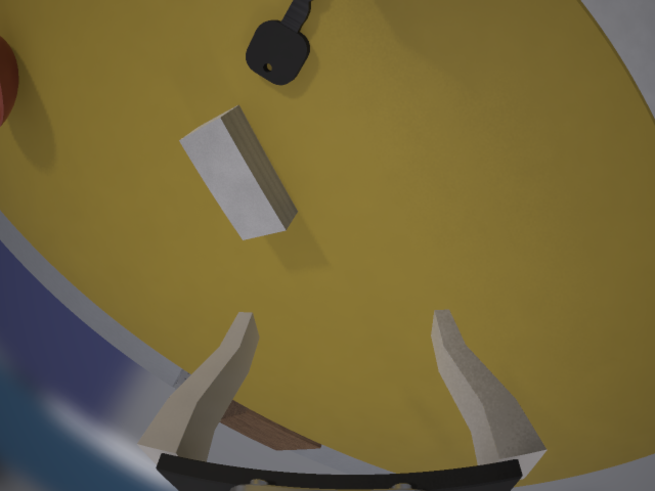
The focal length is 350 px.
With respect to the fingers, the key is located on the left.
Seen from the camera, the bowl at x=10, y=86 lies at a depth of 13.1 cm.
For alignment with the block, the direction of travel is left.
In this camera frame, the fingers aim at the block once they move up.
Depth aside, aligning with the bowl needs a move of 23.9 cm left and 12.7 cm up.
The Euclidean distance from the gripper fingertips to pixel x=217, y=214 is 10.8 cm.
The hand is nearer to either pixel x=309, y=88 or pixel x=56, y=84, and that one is pixel x=309, y=88.
